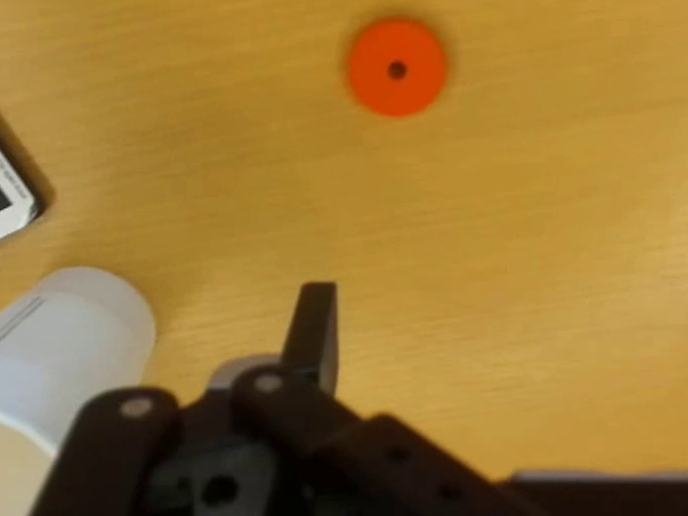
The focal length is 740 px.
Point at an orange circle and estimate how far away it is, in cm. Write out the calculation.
Position in the image: (397, 65)
Endpoints: (348, 67), (446, 67)
Span in pixels = 446 - 348 = 98 px
True span ~ 3.6 cm
Distance = focal length * true span / span in pixels = 740 * 3.6 / 98 = 27.2 cm
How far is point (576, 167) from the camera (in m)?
0.300
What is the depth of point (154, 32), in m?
0.283
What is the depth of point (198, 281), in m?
0.329
